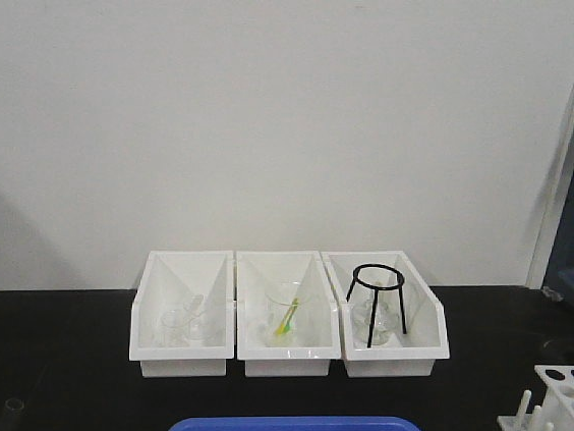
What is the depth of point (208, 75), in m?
0.855
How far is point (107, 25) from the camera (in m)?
0.823
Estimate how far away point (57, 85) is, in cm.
86.1
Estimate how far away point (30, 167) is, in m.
0.922
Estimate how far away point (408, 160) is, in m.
0.926
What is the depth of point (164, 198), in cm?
93.9
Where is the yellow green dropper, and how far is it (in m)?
(284, 328), 0.859 m
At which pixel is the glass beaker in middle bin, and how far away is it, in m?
(283, 304), 0.938 m
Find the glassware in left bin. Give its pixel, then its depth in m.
(177, 327), 0.884 m
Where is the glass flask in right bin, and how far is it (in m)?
(386, 332), 0.864 m
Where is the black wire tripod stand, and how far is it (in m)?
(356, 281), 0.927 m
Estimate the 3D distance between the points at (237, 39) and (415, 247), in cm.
52.1
